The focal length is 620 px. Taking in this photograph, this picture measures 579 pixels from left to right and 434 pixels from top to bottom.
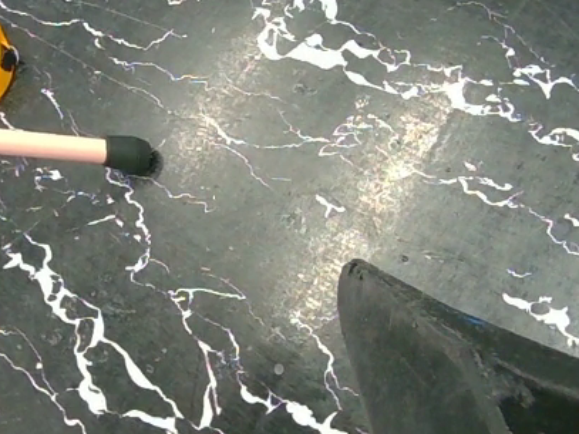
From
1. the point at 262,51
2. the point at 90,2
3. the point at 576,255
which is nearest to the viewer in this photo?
the point at 576,255

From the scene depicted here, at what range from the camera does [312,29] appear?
342 mm

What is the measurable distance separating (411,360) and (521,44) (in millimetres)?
248

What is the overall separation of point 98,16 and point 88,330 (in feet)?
0.644

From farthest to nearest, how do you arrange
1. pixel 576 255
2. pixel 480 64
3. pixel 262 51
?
1. pixel 262 51
2. pixel 480 64
3. pixel 576 255

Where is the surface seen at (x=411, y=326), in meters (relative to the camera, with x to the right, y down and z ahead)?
(0.020, 0.019, 0.112)

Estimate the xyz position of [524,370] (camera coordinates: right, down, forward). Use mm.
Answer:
(29, 19, 86)

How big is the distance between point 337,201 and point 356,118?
44 millimetres

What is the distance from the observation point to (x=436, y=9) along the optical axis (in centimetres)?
33.0

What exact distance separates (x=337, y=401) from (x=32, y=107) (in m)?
0.251

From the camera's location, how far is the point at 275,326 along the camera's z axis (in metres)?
0.311

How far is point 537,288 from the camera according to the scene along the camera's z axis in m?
0.294

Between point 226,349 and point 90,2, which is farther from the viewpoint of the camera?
point 90,2

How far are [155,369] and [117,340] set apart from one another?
27 mm

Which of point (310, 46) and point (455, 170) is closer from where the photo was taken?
point (455, 170)

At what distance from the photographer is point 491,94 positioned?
31.6 centimetres

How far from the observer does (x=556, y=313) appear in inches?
11.44

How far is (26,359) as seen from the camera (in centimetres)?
33.1

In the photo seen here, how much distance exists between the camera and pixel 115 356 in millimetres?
322

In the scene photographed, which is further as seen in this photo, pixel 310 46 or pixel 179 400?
pixel 310 46

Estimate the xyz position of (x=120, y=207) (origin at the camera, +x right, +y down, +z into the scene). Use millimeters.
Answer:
(-96, -6, 341)

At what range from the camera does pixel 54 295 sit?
1.106ft

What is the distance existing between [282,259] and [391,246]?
53mm
